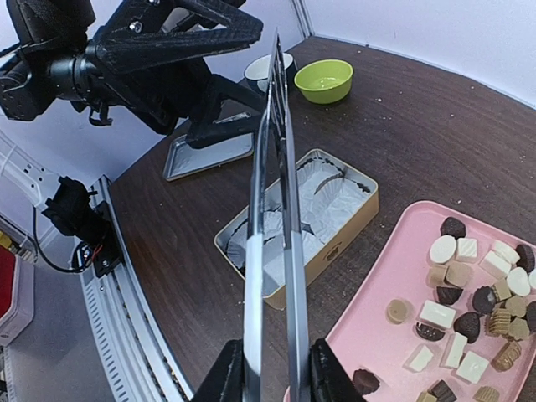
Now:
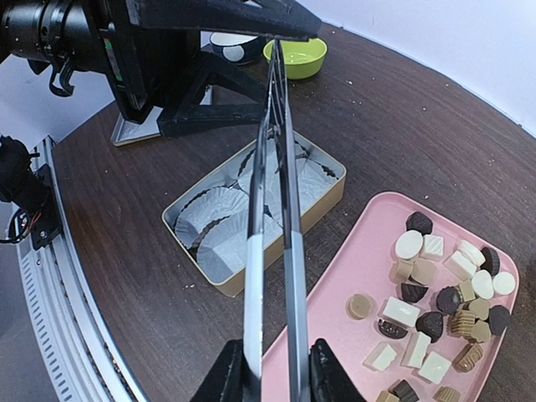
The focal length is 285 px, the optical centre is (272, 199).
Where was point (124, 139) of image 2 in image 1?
[175, 174]
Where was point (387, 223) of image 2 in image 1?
[422, 231]
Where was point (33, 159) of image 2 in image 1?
[91, 197]
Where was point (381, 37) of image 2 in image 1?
[405, 49]
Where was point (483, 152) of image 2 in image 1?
[513, 149]
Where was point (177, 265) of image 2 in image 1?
[231, 284]
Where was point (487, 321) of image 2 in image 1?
[524, 318]
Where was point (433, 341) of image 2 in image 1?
[470, 341]
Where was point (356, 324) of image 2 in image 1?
[395, 328]
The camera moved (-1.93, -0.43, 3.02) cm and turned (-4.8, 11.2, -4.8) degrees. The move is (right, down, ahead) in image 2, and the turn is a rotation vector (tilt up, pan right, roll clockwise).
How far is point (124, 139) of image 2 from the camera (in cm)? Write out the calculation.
Match in image 1: (175, 174)
Lens distortion: too large to triangulate
Estimated depth ≈ 45.8 cm
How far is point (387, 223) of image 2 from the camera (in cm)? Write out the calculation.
Match in image 1: (422, 231)
Lens distortion: too large to triangulate
Estimated depth ≈ 31.6 cm
